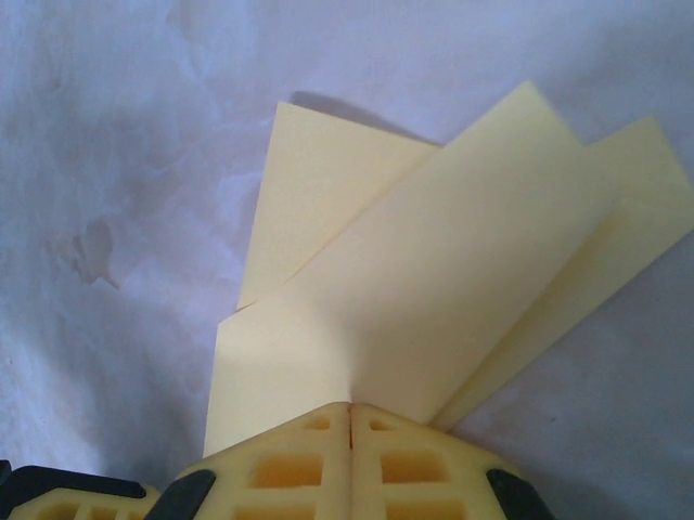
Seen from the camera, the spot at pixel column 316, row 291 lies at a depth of 10 centimeters.
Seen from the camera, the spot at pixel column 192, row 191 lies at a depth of 13 centimeters.
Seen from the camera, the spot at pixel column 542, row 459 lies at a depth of 7 centimeters.
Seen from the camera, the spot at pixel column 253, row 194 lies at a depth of 11 centimeters.
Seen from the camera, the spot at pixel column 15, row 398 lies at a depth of 27 centimeters.
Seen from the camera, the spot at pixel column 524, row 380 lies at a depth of 7 centimeters.
